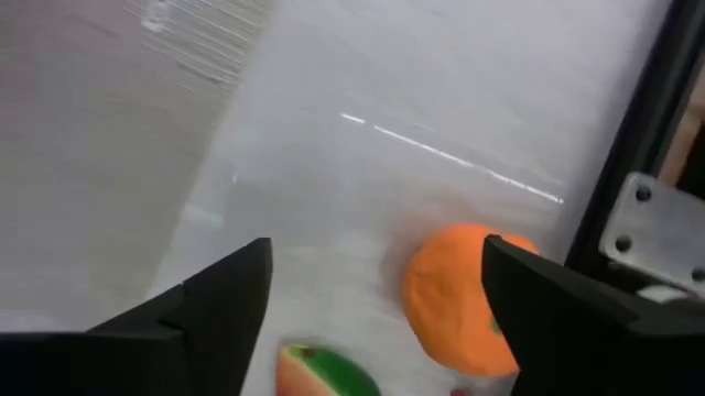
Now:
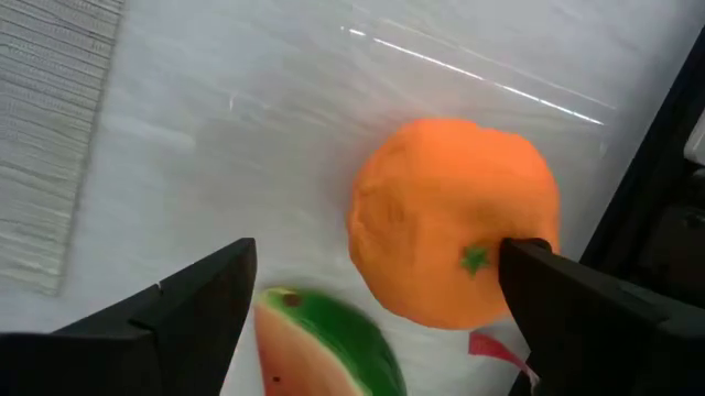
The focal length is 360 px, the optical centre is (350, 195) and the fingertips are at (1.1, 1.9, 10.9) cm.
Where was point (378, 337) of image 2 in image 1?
[374, 389]
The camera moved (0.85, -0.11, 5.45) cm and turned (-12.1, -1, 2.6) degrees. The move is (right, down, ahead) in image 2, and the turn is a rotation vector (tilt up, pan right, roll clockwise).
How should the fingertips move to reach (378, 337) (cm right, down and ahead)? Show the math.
Same point in image 1: (374, 389)
Lens distortion: small
With the camera's turn undone = (374, 389) rotated by (12.1, 1, -2.6) degrees = (385, 299)
Disparity in y = 299 − 337 = -38 px
Pixels from centre = 299 − 195 = 104 px
Depth = (focal length × move down − pixels from centre × move ahead) / disparity = (360 × (-0.11) − 104 × 5.45) / (-38) = (-39.6 − 566.8) / (-38) = -606.4 / (-38) = 16.0 cm
Right of the camera = (x − centre x) × depth / focal length = (378 − 350) × 16.0 / 360 = 1.2 cm
Down from the camera = (y − centre y) × depth / focal length = (337 − 195) × 16.0 / 360 = 6.3 cm
Offset = (right, down, depth) − fingertips = (1.2, 6.3, 16.0) − (1.1, 1.9, 10.9) = (0.1, 4.4, 5.1) cm
Between the fingers? no
